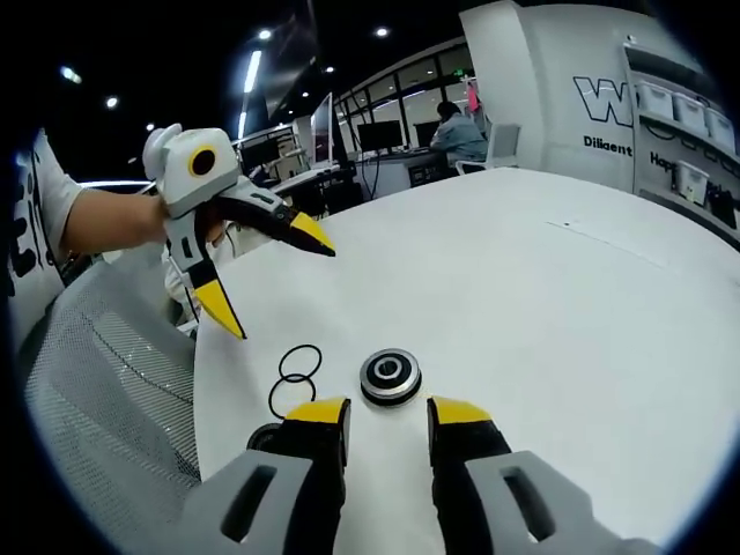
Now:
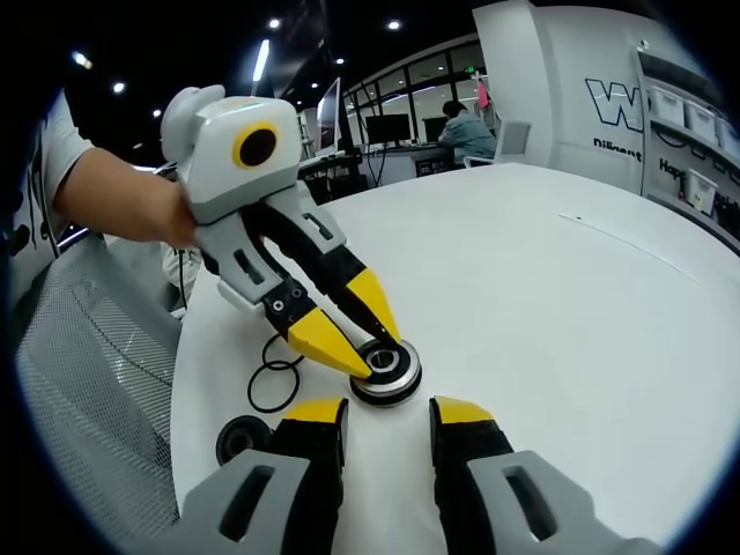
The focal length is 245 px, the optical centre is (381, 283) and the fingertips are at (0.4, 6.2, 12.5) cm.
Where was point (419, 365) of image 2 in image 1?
[418, 372]
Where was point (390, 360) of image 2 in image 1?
[394, 368]
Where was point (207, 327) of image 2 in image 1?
[223, 343]
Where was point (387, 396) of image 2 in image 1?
[391, 399]
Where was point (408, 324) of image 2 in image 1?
[407, 334]
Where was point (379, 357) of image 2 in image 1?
[385, 366]
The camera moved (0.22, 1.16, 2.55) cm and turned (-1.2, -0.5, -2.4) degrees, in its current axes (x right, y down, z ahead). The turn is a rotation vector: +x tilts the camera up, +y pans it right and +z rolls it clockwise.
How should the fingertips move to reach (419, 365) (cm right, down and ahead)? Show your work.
Same point in image 1: (418, 372)
Lens distortion: small
With the camera's turn undone = (418, 372) rotated by (1.2, 0.5, 2.4) degrees = (416, 368)
Shift in x = 416 - 419 = -3 px, too small to triangulate
Depth ≈ 13.1 cm
Right of the camera ≈ 2.1 cm
Down from the camera ≈ 4.6 cm
From the fingertips = (right, down, depth) - fingertips = (2.1, 4.6, 13.1) - (0.4, 6.2, 12.5) = (1.7, -1.6, 0.6) cm
Would the fingertips close on that exact spot? maybe
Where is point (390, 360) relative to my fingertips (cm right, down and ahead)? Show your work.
Same point in image 1: (394, 368)
Lens distortion: small
With the camera's turn undone = (394, 368) rotated by (1.2, 0.5, 2.4) degrees = (393, 363)
Shift in x = 393 - 390 = 3 px, too small to triangulate
Depth ≈ 13.5 cm
Right of the camera ≈ 0.5 cm
Down from the camera ≈ 4.4 cm
From the fingertips = (right, down, depth) - fingertips = (0.5, 4.4, 13.5) - (0.4, 6.2, 12.5) = (0.1, -1.8, 1.0) cm
Would the fingertips close on that exact spot? no
